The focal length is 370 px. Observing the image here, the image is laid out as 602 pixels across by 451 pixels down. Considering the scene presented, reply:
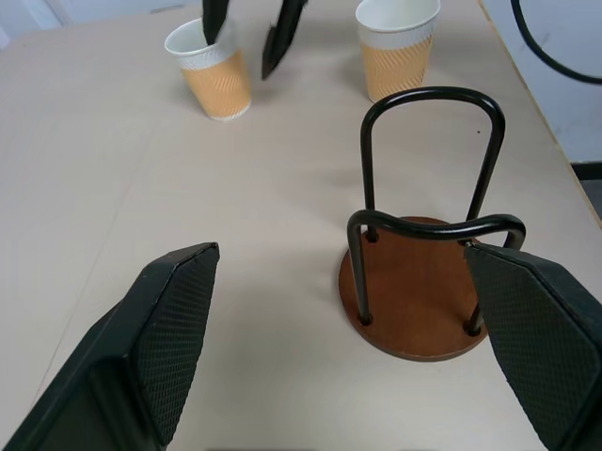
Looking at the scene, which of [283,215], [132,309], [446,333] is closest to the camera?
[132,309]

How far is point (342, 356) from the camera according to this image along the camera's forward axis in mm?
227

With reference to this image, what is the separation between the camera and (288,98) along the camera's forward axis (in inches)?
15.36

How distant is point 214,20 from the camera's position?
32.6cm

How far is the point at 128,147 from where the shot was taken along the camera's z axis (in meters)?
0.397

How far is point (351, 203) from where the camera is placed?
29.1 cm

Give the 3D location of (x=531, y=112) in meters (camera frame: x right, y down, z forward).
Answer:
(0.205, -0.102, 0.326)

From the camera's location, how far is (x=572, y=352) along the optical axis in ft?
0.205

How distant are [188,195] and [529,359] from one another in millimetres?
304

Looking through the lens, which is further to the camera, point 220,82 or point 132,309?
point 220,82

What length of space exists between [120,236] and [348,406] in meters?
0.234

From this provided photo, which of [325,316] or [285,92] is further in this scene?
[285,92]

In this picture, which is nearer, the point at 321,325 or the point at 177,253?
the point at 177,253

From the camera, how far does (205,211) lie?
31.8cm

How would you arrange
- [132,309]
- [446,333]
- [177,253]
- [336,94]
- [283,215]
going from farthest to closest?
[336,94]
[283,215]
[446,333]
[177,253]
[132,309]

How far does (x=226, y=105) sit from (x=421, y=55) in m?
0.197

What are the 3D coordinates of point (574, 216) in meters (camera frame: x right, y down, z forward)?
(0.193, -0.007, 0.259)

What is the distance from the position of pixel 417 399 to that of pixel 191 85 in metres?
0.343

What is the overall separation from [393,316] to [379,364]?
30 millimetres

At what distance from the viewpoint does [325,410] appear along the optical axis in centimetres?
21.1

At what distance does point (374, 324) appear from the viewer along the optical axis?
23.0cm

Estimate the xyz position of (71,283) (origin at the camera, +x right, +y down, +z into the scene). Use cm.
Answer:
(-18.7, 4.6, 30.0)

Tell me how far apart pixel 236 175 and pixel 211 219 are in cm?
5.2
